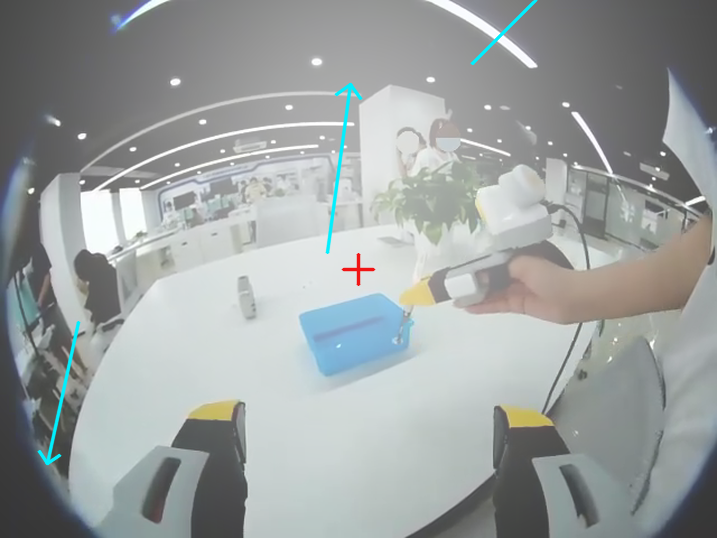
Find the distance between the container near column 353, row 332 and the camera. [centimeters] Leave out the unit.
44.1
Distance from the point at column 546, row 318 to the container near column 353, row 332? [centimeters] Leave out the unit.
33.1
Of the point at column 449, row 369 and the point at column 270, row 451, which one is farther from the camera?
point at column 449, row 369
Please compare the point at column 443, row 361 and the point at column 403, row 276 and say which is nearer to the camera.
point at column 443, row 361
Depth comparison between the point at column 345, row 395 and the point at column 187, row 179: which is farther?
point at column 187, row 179
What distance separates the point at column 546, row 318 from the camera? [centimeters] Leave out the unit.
19.6
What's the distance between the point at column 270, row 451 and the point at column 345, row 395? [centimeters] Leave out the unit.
13.5
